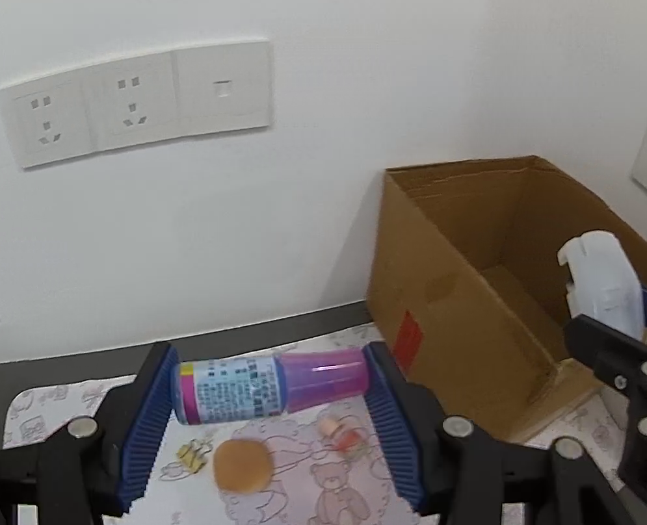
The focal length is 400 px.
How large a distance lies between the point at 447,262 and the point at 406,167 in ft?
0.48

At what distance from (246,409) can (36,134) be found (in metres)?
0.33

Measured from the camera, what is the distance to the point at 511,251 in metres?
0.60

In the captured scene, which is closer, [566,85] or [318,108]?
[318,108]

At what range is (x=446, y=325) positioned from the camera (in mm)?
372

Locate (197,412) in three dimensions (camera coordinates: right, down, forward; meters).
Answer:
(-0.033, 0.041, 0.099)

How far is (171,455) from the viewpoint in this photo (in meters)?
0.38

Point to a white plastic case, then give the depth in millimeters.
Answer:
(603, 284), 142 millimeters

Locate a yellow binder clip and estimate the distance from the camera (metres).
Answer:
(194,455), 0.386 metres

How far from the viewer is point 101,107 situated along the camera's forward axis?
0.947 feet

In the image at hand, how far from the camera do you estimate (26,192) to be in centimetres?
30.9

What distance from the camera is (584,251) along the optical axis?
0.15 metres

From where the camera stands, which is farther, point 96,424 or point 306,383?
point 306,383

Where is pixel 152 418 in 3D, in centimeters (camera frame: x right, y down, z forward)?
(-3.9, 3.8, 8.3)

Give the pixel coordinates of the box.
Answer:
[489, 284]

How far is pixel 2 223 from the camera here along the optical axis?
0.32 meters

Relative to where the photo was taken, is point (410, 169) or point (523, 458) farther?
point (410, 169)

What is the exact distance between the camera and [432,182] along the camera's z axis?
47.5cm

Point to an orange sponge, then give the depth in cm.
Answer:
(242, 464), 37.3 cm

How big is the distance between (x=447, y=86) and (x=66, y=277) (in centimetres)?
48.3

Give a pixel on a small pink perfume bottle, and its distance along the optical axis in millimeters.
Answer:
(343, 434), 422 millimeters

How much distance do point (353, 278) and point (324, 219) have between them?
0.387 ft
